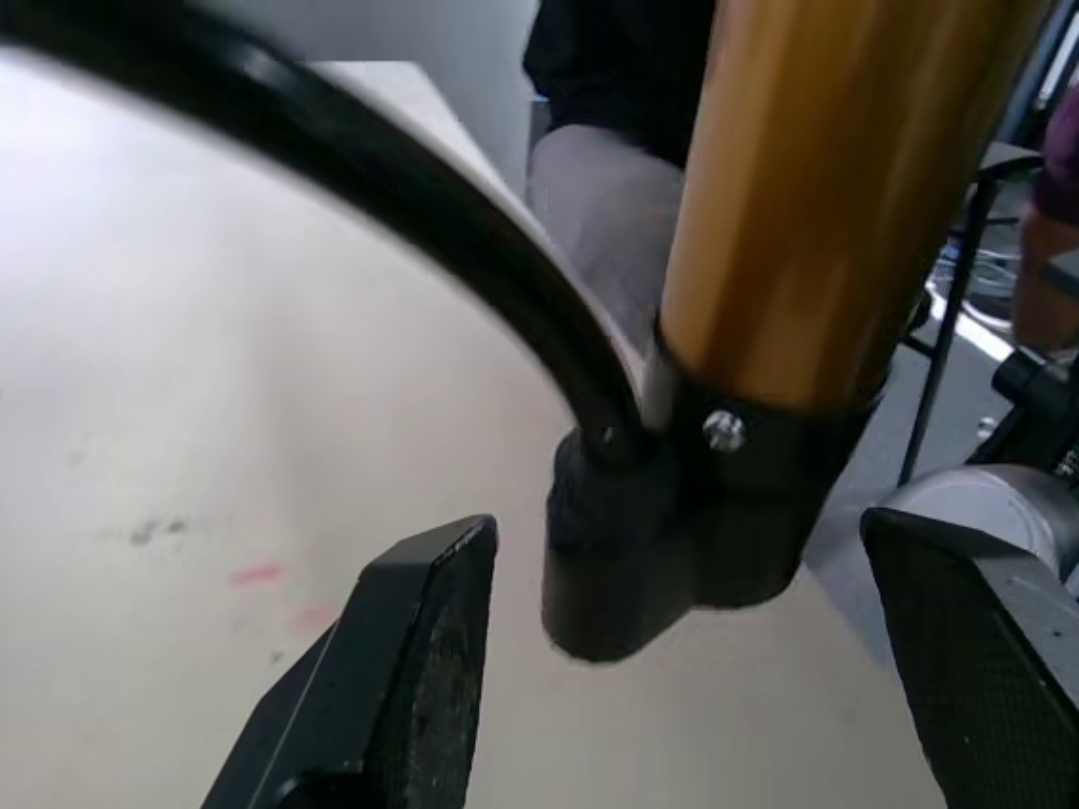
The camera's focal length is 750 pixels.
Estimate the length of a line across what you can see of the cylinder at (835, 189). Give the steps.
Physical size ≈ 2.4 cm
Endpoints: (690, 162), (953, 212)
Size in pixels = √((953 − 690)² + (212 − 162)²) = 268 px
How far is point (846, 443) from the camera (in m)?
0.080
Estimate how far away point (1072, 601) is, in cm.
7.0
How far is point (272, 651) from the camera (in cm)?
14.9
